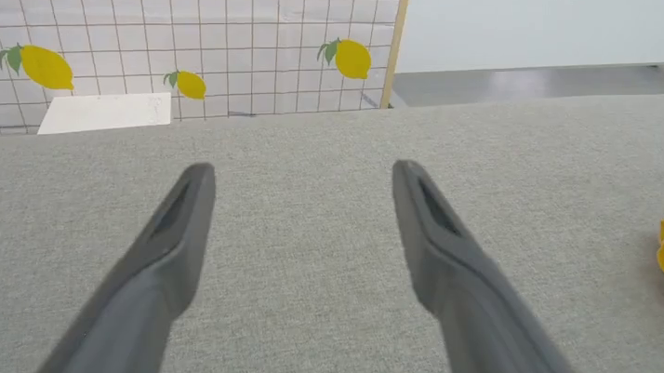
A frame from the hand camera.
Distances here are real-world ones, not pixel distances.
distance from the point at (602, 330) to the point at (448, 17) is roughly 1021 mm
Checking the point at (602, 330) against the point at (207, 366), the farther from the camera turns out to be the point at (602, 330).
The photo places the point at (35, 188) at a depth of 296 mm.
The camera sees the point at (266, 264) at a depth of 266 mm.
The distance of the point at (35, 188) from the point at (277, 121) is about 204 mm.
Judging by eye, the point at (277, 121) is 413 mm from the camera.
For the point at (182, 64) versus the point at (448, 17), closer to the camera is the point at (182, 64).
